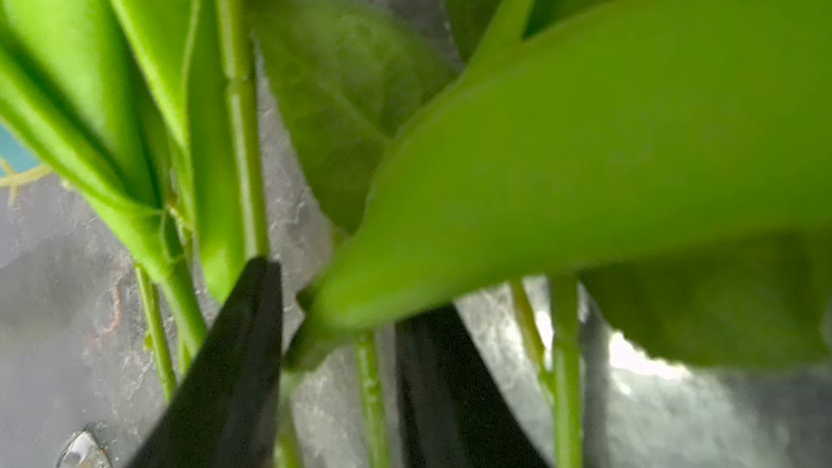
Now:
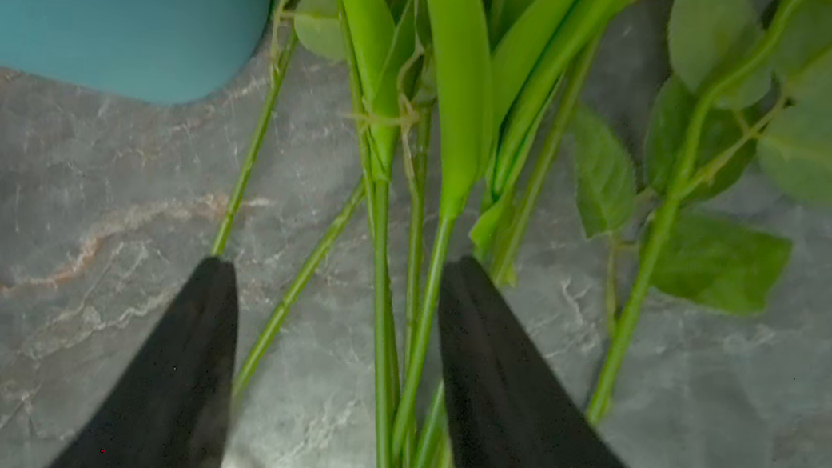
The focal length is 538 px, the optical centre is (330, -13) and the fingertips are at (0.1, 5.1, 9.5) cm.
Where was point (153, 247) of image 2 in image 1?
[139, 290]
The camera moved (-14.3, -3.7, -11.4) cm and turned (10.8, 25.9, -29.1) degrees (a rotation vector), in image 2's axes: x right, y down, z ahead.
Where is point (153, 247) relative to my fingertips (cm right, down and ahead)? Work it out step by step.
Match in image 1: (139, 290)
Lens distortion: small
Without the rotation = (139, 290) rotated by (-10.8, -25.9, 29.1) degrees = (-555, 319)
Parallax in x = -555 - 153 = -708 px
Pixels from centre = -555 - 330 = -885 px
Depth = (focal length * move right - pixels from centre * move ahead) / parallax = (538 * (-14.3) - (-885) * (-11.4)) / (-708) = (-7693.4 - 10089) / (-708) = -17782.4 / (-708) = 25.1 cm
Right of the camera: about -8.3 cm
Down from the camera: about 11.3 cm
Offset = (right, down, depth) - fingertips = (-8.3, 11.3, 25.1) - (0.1, 5.1, 9.5) = (-8.4, 6.2, 15.6) cm
Between the fingers? no
